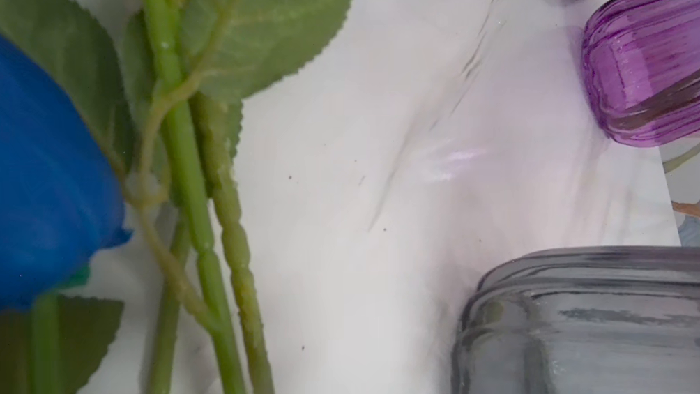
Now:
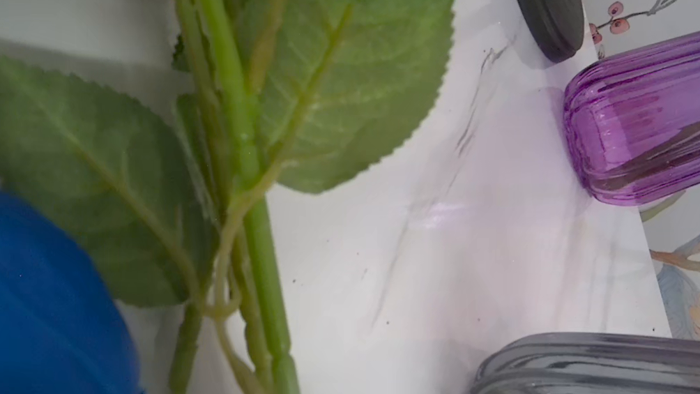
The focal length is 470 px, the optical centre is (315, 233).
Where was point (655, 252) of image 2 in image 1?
[677, 204]
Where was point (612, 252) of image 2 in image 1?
[629, 201]
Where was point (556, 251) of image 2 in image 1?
[566, 186]
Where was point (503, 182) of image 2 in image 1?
[512, 111]
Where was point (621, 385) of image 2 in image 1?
[612, 285]
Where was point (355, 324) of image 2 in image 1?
[350, 224]
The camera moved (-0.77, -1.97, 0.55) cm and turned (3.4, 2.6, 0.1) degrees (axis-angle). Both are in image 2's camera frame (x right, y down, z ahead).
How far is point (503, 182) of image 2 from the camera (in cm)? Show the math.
In image 1: (512, 111)
Lens distortion: small, but non-square pixels can throw off triangulation
Estimated depth ~ 24.4 cm
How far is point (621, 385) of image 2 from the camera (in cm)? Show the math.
In image 1: (612, 285)
Lens distortion: small, but non-square pixels can throw off triangulation
Estimated depth ~ 14.3 cm
